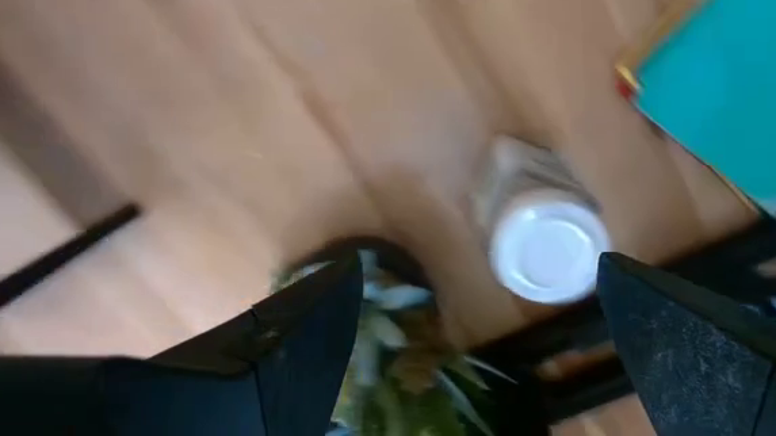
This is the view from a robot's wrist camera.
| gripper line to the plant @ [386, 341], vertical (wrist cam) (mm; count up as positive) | -79 |
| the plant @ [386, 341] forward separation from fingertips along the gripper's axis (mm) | 74 |
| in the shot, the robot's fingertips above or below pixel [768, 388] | above |
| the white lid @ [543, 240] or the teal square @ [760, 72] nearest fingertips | white lid |
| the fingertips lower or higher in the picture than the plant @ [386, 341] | higher |
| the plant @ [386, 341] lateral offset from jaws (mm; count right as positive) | -34 |
